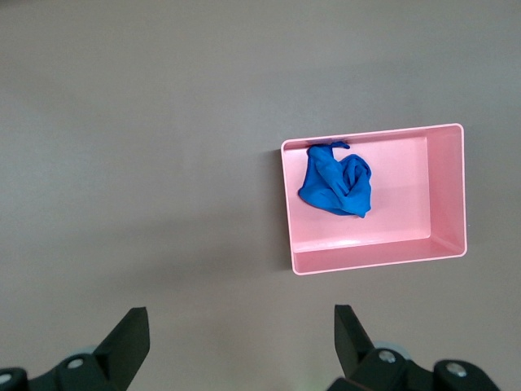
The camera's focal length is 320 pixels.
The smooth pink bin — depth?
605 mm.

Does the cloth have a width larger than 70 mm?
Yes.

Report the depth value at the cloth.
588 mm.

